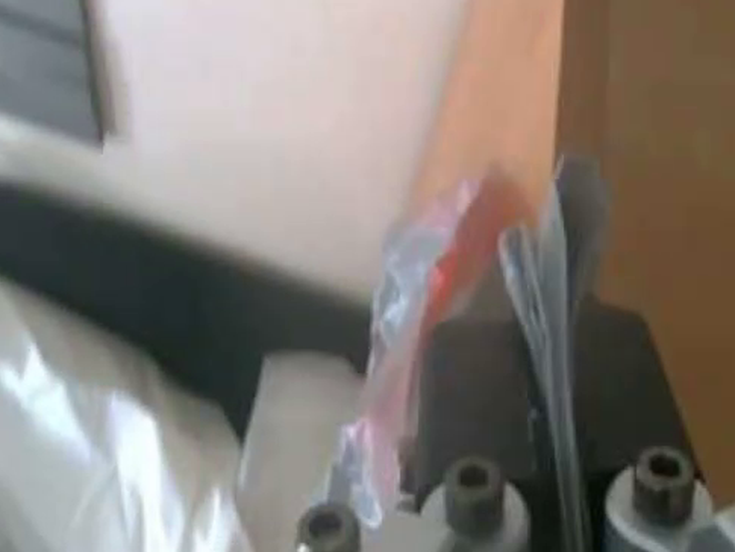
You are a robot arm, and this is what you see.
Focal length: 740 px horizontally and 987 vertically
Input: what is distance of the point at (234, 249) to the camera
Measure in inches.
Output: It's 26.5 inches away.
Input: What's the camera-distance offset of the point at (390, 17) beyond the point at (647, 282) (inches)?
Output: Just about 11.7 inches.
Input: Please identify which of the point at (294, 317) and the point at (629, 78) is nearest the camera.
Output: The point at (629, 78) sits closer.
Input: Work out how far the point at (9, 285) is from the camera's viewpoint. Measure in inches.
Output: 26.5 inches from the camera.
Input: Camera distance of the point at (281, 119) (inches)?
Output: Looks like 21.3 inches.
Input: how far is the point at (294, 317) from the point at (629, 78) in real life
Measure in inches.
Output: Looks like 20.8 inches.
Input: Based on this photo, what's the distance between the point at (9, 285) and the point at (390, 17) (inches)?
Output: roughly 16.0 inches
